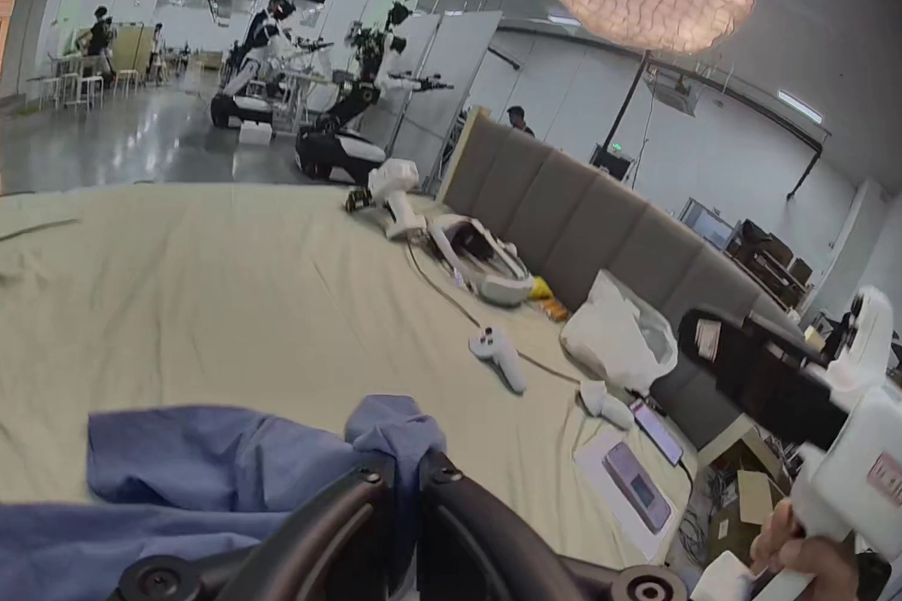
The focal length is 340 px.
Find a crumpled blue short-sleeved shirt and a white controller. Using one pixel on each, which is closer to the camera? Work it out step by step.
Crumpled blue short-sleeved shirt: at (186, 475), depth: about 22.9 cm
White controller: at (498, 357), depth: about 52.8 cm
Compare the depths: 22.9 < 52.8
Answer: crumpled blue short-sleeved shirt
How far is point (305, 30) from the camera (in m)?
4.00
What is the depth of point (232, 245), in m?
0.55
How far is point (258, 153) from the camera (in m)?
2.54
